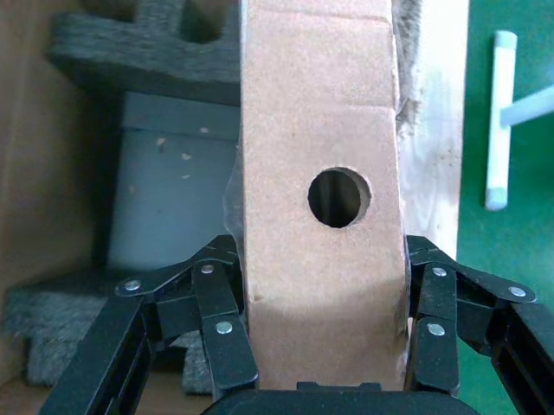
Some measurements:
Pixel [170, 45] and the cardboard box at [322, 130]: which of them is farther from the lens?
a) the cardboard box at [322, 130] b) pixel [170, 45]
b)

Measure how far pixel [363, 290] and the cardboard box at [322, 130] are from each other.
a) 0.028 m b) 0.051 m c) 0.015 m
b)

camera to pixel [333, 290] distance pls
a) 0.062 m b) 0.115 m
b)

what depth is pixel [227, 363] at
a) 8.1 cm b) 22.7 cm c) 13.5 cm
a)

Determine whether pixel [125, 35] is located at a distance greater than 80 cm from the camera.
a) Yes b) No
b)

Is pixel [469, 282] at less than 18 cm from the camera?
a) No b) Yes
b)

